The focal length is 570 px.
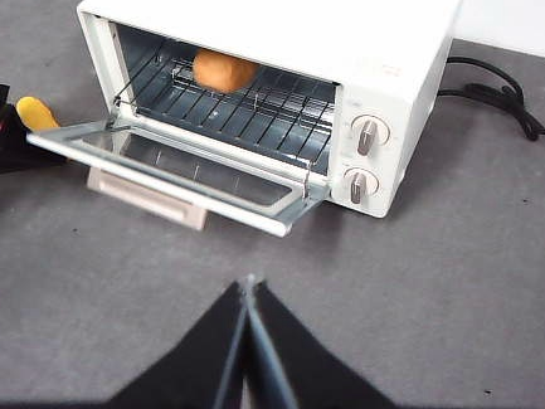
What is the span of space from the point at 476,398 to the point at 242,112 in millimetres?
418

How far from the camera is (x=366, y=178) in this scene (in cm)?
59.2

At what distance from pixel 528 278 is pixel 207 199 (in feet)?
1.169

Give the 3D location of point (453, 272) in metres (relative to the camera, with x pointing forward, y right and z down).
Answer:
(0.630, 0.197, 0.074)

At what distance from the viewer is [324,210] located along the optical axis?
2.221 feet

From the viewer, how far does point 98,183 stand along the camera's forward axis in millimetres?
620

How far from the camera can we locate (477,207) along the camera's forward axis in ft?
2.251

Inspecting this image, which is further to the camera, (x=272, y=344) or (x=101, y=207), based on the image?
(x=101, y=207)

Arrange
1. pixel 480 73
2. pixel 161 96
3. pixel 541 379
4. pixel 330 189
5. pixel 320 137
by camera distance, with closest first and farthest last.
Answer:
pixel 541 379
pixel 330 189
pixel 320 137
pixel 161 96
pixel 480 73

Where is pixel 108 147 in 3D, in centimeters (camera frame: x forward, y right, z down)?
(66.2, -19.3, -6.7)

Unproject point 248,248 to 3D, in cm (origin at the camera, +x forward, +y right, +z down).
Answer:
(64.2, -2.7, 5.0)

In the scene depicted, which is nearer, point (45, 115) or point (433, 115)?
point (45, 115)

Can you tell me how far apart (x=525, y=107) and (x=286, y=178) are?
0.371 m

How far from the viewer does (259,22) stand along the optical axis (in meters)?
0.561

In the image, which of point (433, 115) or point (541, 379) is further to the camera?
point (433, 115)

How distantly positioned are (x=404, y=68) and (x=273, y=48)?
0.123 meters

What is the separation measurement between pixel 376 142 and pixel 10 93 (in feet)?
1.794

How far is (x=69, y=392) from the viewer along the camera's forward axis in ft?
1.775

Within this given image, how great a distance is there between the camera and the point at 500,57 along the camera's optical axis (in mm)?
863

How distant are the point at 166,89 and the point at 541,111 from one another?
0.509 meters

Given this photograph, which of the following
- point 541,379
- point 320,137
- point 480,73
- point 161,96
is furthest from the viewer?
point 480,73

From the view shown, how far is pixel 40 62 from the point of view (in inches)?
33.18

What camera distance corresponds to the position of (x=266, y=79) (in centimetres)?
70.4
